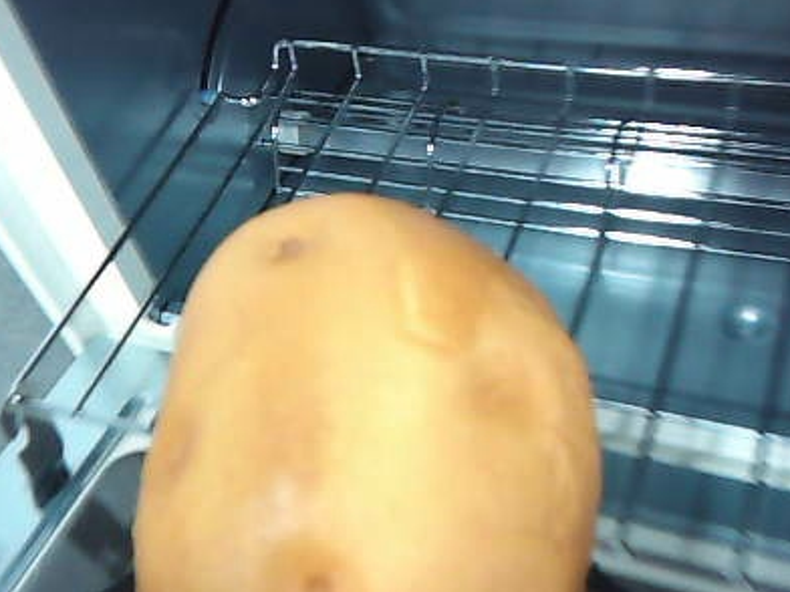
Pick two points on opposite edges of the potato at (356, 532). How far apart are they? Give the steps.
Physical size ≈ 5.2 cm
Edge pixels: (138, 510), (589, 557)
Size in the image = √((589 − 138)² + (557 − 510)²) = 453 px
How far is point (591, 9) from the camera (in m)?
0.33
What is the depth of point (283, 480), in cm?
8.9
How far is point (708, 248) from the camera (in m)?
0.29
